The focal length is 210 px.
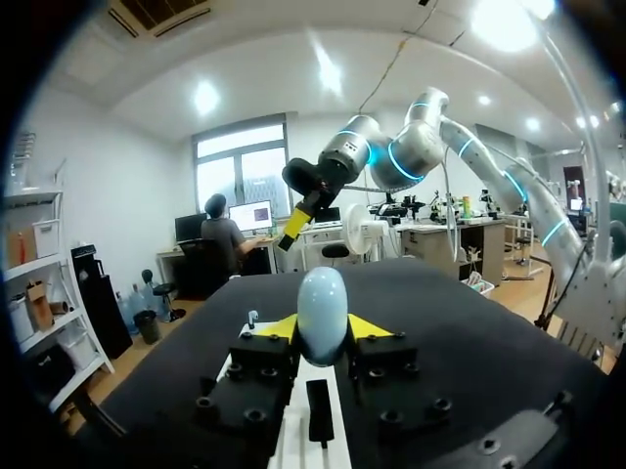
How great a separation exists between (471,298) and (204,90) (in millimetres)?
2584

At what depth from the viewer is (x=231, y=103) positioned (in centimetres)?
193.2

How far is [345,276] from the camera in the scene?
612 mm

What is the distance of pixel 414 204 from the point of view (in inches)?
68.05

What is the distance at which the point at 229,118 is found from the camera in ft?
7.57

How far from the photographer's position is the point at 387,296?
428 millimetres

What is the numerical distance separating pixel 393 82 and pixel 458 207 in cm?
166.9

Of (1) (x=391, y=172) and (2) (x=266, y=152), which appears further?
(2) (x=266, y=152)

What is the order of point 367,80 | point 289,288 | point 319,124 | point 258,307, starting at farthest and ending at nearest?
1. point 319,124
2. point 367,80
3. point 289,288
4. point 258,307

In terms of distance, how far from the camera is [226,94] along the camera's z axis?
1.71 meters

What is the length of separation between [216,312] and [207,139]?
10.498ft

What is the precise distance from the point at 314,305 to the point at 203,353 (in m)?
0.30

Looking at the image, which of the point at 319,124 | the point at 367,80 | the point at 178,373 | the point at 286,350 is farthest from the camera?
the point at 319,124

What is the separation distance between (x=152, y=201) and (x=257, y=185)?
1573 millimetres

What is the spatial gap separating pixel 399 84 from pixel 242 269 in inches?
106.79

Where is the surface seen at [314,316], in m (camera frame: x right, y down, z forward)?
(-0.004, 0.037, 0.094)

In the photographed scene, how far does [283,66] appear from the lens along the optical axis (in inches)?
57.36

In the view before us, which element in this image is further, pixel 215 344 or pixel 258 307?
pixel 258 307

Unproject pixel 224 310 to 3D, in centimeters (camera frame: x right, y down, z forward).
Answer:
(-23.5, 17.2, 43.6)

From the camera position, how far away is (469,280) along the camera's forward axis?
1.32 m

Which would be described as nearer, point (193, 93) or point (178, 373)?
point (178, 373)

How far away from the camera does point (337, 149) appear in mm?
380

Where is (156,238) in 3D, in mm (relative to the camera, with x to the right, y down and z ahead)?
(-2140, 1, 2019)
